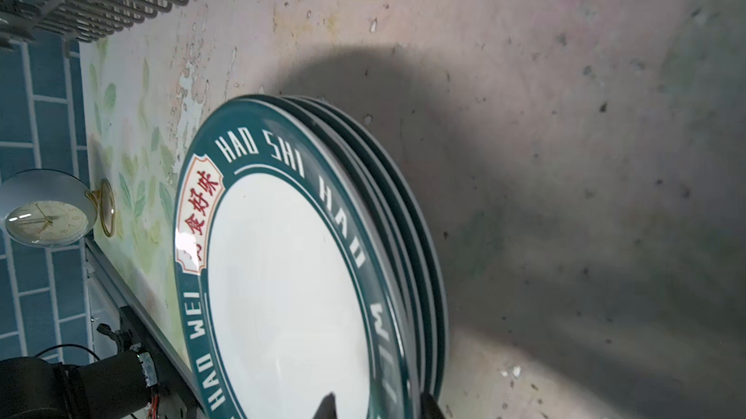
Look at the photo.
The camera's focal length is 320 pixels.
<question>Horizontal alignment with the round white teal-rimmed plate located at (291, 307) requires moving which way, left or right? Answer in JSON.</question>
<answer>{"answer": "left"}</answer>
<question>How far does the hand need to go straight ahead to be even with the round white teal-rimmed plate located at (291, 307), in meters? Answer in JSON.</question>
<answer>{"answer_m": 0.063}</answer>
